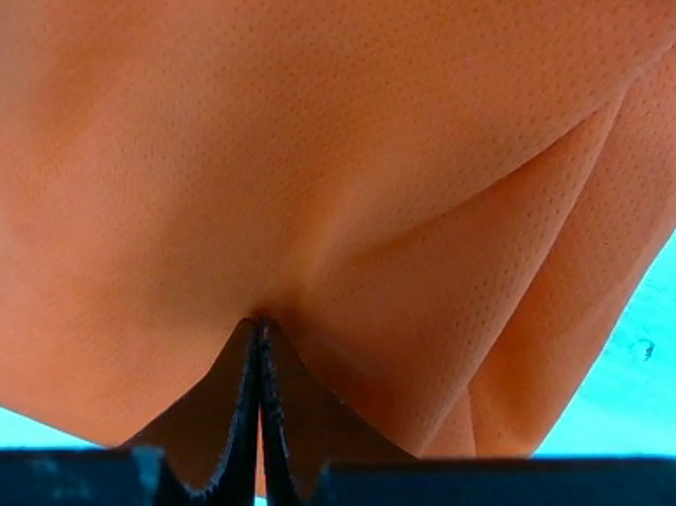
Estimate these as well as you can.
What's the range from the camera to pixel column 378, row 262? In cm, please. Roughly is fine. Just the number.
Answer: 12
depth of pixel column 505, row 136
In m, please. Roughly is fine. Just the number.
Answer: 0.10
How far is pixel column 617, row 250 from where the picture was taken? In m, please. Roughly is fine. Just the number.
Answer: 0.12
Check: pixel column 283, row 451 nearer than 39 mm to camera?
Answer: nope
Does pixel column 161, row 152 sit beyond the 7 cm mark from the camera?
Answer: yep
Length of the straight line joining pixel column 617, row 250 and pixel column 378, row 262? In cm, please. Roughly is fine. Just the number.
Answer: 4
